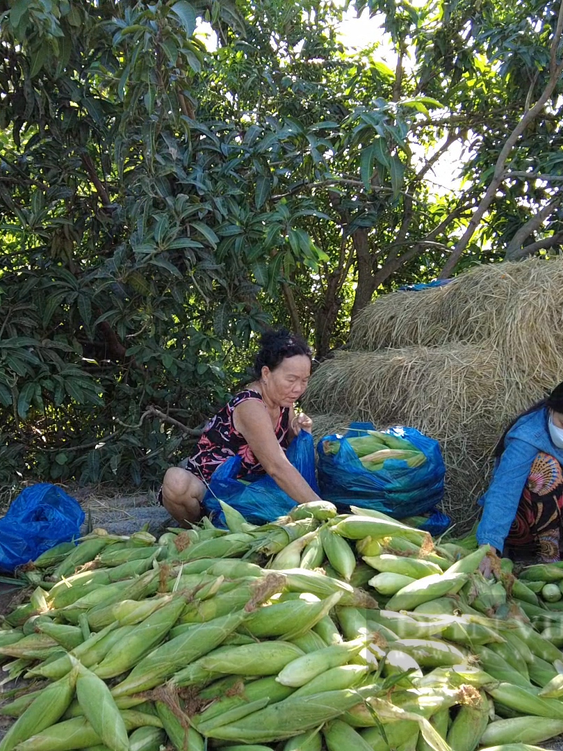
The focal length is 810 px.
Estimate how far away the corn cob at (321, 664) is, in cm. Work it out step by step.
Edges: (277, 682), (365, 638)
Physical size: about 24.9 cm
Size in pixels = sqrt((365 - 277)^2 + (682 - 638)^2) = 98 px
Distance from the camera = focal length * physical size / size in pixels = 810 * 24.9 / 98 = 205.8 cm
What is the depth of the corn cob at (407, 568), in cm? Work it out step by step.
Edges: (363, 558), (440, 573)
Physical size: about 24.9 cm
Size in pixels = sqrt((440 - 363)^2 + (573 - 558)^2) = 78 px
Distance from the camera = focal length * physical size / size in pixels = 810 * 24.9 / 78 = 258.6 cm
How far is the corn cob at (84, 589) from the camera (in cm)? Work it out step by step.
Edges: (51, 605), (109, 572)
Physical size: about 22.8 cm
Size in pixels = sqrt((109 - 51)^2 + (605 - 572)^2) = 67 px
Distance from the camera = focal length * physical size / size in pixels = 810 * 22.8 / 67 = 275.6 cm
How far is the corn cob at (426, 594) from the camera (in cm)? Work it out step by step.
Edges: (385, 608), (468, 575)
Physical size: about 26.9 cm
Size in pixels = sqrt((468 - 385)^2 + (608 - 575)^2) = 89 px
Distance from the camera = focal length * physical size / size in pixels = 810 * 26.9 / 89 = 244.8 cm
